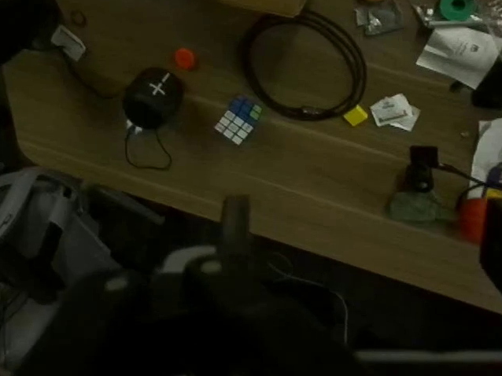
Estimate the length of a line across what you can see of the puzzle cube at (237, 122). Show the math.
Actual span ≈ 8.1 cm
Endpoints: (226, 138), (252, 101)
Apparent span = √((252 - 226)² + (138 - 101)²) = 45 px
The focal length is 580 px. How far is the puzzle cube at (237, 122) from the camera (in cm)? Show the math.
Distance from the camera = focal length × actual span / apparent span = 580 × 8.1 / 45 = 104.4 cm
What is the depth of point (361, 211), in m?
1.136
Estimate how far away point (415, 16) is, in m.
0.861
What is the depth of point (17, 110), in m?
1.259
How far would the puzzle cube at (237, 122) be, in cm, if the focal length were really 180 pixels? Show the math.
Distance from the camera = focal length × actual span / apparent span = 180 × 8.1 / 45 = 32.4 cm
